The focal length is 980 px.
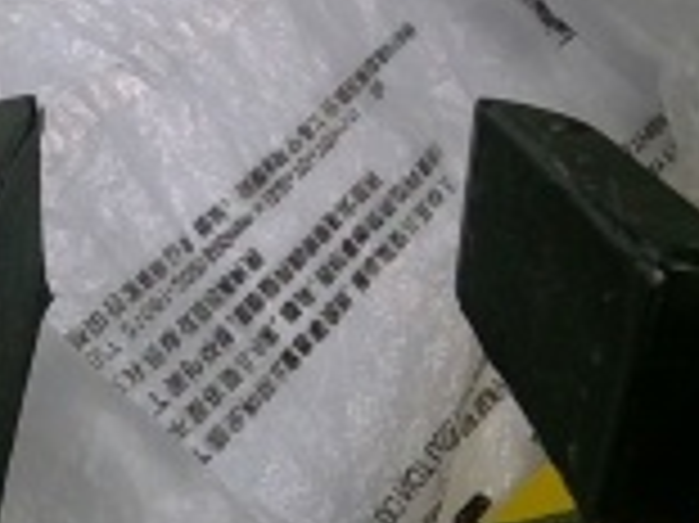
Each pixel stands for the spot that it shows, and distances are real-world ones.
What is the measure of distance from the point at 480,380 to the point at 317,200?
0.140 feet

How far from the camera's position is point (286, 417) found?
0.163m

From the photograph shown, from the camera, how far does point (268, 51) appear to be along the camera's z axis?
18.6 cm

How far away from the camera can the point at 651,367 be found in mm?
85

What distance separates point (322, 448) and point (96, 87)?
7.2 centimetres

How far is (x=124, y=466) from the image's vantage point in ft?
0.478

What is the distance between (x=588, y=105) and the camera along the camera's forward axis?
8.73 inches

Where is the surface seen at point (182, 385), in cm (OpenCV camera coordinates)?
(-2.7, 2.0, 15.6)

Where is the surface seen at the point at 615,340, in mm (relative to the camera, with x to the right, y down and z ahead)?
(21, 6, 87)

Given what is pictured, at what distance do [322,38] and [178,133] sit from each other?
0.132 feet

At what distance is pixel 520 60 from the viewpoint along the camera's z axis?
0.712 ft

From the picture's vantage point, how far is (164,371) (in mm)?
155

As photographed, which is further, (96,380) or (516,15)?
(516,15)

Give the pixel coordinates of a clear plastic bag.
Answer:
(286, 74)

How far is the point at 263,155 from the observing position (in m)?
0.178

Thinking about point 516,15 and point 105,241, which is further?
point 516,15

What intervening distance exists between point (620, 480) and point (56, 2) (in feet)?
0.408
